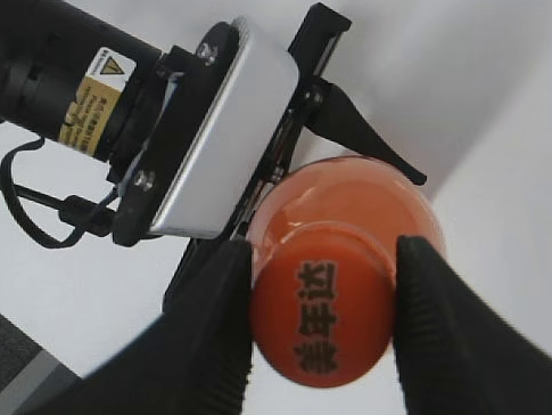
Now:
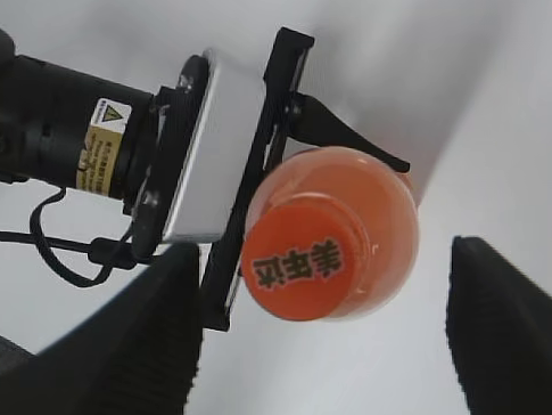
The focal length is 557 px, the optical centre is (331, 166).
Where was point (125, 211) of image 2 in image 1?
[110, 178]
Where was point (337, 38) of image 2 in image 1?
[369, 20]
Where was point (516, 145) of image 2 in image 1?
[538, 172]
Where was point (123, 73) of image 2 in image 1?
[128, 16]
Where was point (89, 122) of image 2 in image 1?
[85, 72]
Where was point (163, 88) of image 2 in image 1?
[176, 48]
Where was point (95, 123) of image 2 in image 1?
[91, 75]
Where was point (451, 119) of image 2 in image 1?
[475, 131]
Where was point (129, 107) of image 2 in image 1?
[132, 63]
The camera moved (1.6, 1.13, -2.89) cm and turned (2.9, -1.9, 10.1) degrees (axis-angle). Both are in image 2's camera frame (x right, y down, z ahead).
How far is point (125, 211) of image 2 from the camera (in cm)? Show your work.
Match in image 1: (110, 178)
Lens distortion: small
Without the rotation = (110, 178) rotated by (-2.9, 1.9, -10.1) degrees = (138, 242)
Parallax in y = 242 - 211 = 31 px
Pixels from centre = 242 - 166 = 76 px
Depth = (focal length * move down - pixels from centre * move ahead) / parallax = (557 * 1.13 - 76 * (-2.89)) / 31 = (629.41 - (-219.64)) / 31 = 849.05 / 31 = 27.4 cm
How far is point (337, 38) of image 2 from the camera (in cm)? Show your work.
Match in image 1: (369, 20)
Lens distortion: small
Without the rotation = (369, 20) rotated by (-2.9, 1.9, -10.1) degrees = (363, 43)
Parallax in x = 363 - 337 = 26 px
Pixels from centre = 363 - 331 = 32 px
Depth = (focal length * move right - pixels from centre * move ahead) / parallax = (557 * 1.6 - 32 * (-2.89)) / 26 = (891.2 - (-92.48)) / 26 = 983.68 / 26 = 37.8 cm
